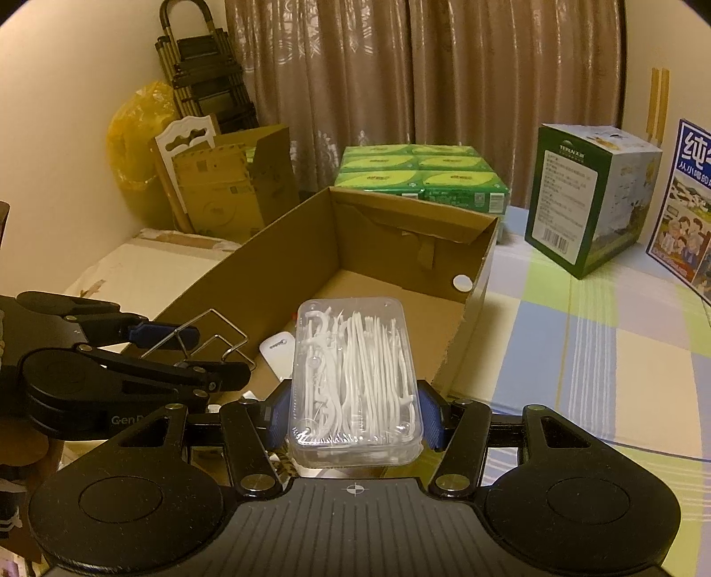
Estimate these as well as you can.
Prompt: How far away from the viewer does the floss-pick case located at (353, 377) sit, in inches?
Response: 5.2 in.

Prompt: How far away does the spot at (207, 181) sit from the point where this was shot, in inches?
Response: About 41.8 in.

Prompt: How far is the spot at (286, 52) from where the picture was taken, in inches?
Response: Its depth is about 50.4 in.

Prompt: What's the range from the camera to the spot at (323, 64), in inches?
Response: The camera is 49.5 in from the spot at (323, 64).

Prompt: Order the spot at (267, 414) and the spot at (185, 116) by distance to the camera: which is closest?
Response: The spot at (267, 414), I think.

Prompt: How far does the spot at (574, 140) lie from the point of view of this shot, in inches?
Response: It's roughly 13.0 in from the lens.

